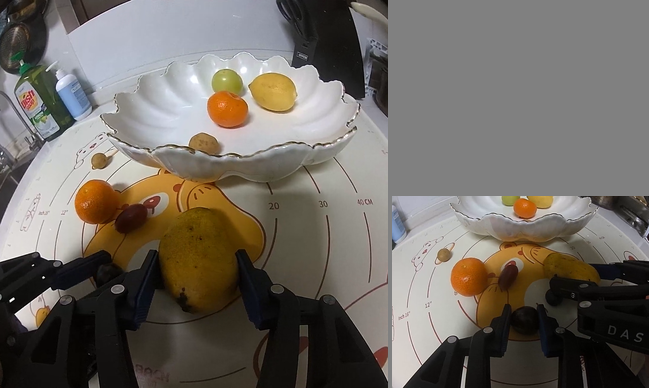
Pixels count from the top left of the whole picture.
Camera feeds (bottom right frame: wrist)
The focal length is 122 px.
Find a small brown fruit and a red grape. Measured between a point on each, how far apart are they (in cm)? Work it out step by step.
Small brown fruit: pixel (444, 255), depth ≈ 16.1 cm
Red grape: pixel (508, 275), depth ≈ 14.0 cm
Gap in the image plane ≈ 11.4 cm
Depth gap = 16.1 − 14.0 = 2.1 cm
Distance = √(gap in the image plane² + depth gap²) = √(11.4² + 2.1²) = 11.6 cm
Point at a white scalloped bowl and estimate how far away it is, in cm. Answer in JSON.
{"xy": [490, 227], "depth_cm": 13.4}
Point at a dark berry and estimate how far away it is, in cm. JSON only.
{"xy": [552, 298], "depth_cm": 12.9}
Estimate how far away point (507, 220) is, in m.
0.118
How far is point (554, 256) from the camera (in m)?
0.140
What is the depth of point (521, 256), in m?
0.180
